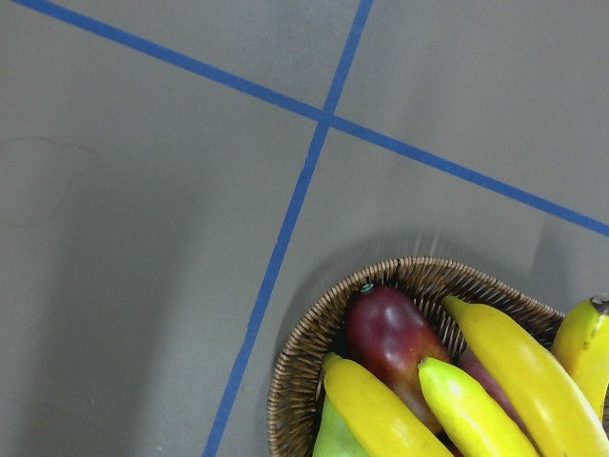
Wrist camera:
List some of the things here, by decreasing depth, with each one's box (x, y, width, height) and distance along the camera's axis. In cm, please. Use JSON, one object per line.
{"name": "brown wicker basket", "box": [267, 257, 296, 200], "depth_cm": 33.9}
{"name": "dark red mango", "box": [345, 285, 105, 148], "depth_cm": 31.4}
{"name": "yellow banana", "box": [552, 294, 57, 126], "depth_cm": 31.2}
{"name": "yellow banana", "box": [324, 353, 128, 104], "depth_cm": 27.8}
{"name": "yellow banana", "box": [419, 357, 120, 100], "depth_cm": 27.0}
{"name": "yellow banana", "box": [442, 296, 167, 161], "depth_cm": 26.9}

